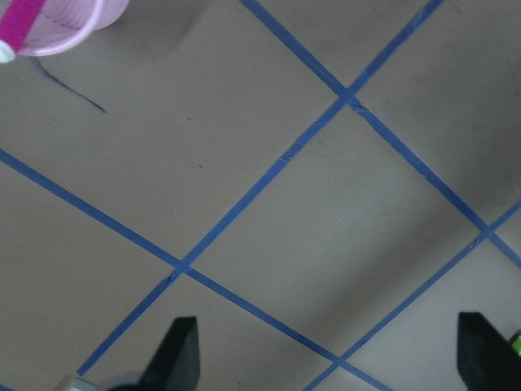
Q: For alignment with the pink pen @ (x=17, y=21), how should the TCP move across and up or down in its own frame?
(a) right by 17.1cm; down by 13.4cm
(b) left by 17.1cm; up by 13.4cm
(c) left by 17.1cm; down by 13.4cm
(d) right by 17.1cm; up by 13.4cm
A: b
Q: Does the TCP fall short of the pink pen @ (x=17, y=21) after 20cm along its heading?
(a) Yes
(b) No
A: b
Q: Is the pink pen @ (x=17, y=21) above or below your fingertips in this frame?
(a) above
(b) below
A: a
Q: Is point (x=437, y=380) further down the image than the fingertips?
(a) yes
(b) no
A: a
